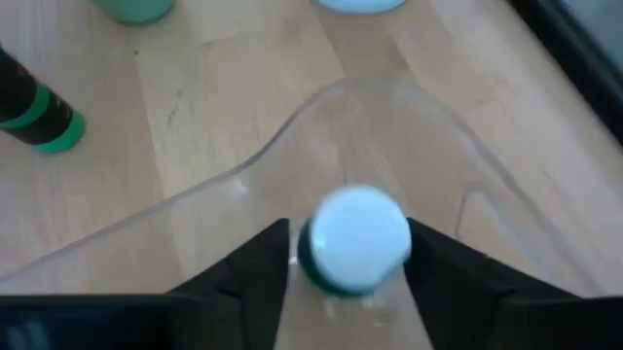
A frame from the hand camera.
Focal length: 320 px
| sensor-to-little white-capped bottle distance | 8.3 centimeters |
